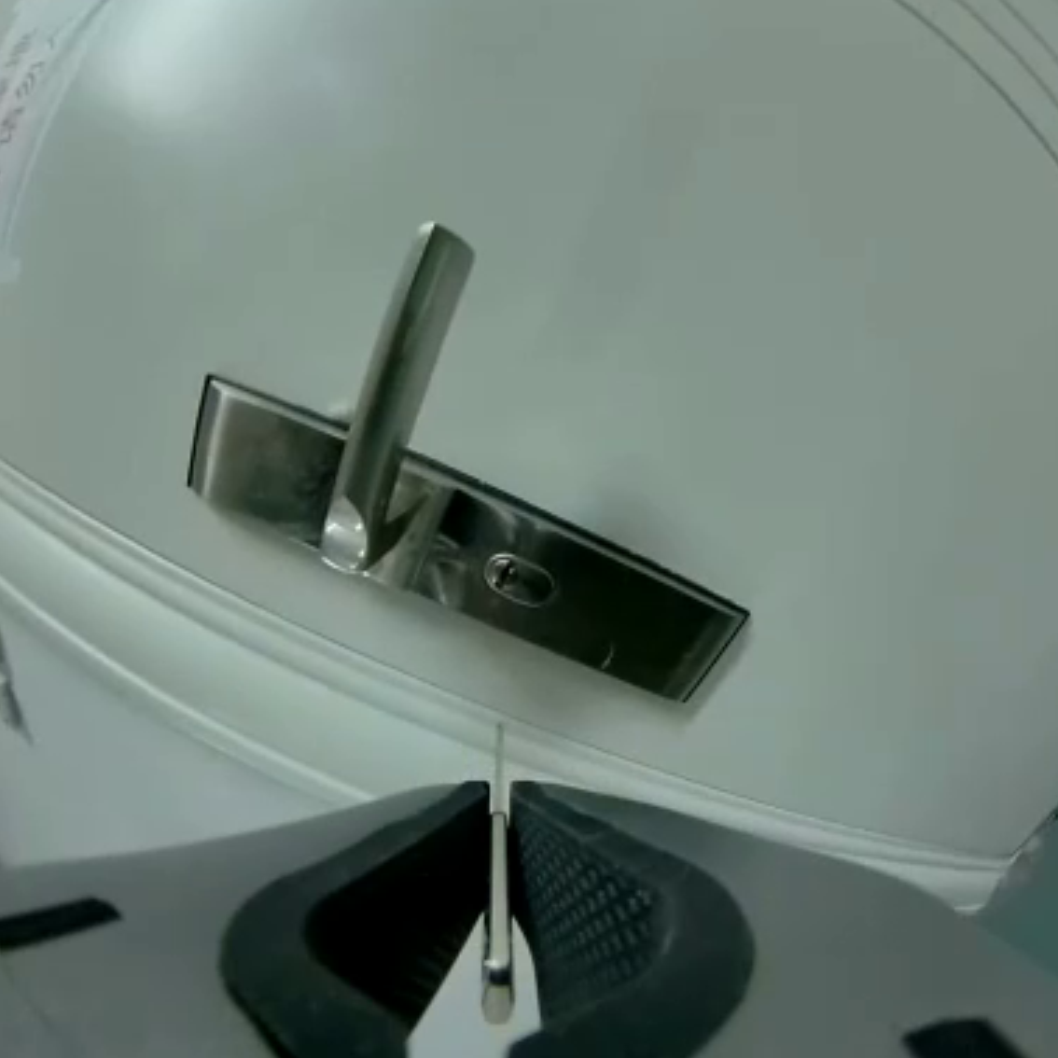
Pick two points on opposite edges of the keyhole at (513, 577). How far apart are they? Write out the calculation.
Real size ~ 3.8 cm
Edges: (485, 563), (550, 596)
Apparent size = sqrt((550 - 485)**2 + (596 - 563)**2) = 73 px
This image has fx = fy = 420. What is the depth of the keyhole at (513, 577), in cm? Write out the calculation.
Distance = focal length * real size / apparent size = 420 * 3.8 / 73 = 21.9 cm
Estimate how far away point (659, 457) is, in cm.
19.8
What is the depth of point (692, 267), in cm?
16.4
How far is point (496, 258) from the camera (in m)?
0.171
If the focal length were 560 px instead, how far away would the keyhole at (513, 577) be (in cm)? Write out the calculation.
Distance = focal length * real size / apparent size = 560 * 3.8 / 73 = 29.2 cm
